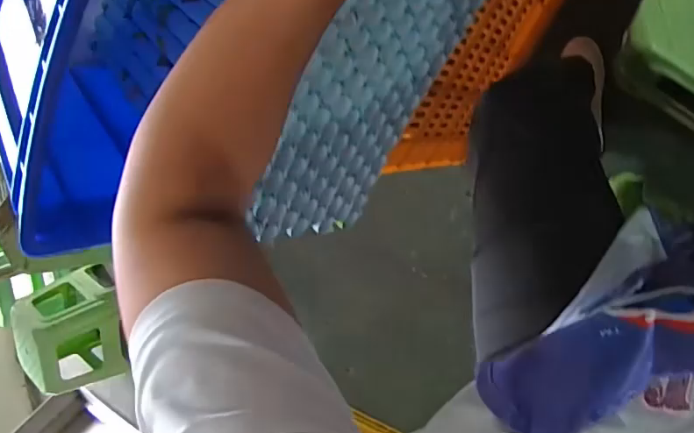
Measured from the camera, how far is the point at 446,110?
93.5cm

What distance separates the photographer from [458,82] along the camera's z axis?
35.19 inches

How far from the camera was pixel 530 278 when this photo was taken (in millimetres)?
508

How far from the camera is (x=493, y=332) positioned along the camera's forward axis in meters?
0.549

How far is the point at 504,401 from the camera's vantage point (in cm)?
25.5

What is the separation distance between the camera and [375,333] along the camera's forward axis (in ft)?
4.684

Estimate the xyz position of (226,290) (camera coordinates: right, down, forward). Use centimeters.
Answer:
(-6.2, 3.6, 26.8)

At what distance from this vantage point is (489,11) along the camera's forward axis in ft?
2.636

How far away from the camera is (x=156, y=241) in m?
0.295

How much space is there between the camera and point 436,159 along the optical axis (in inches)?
41.92
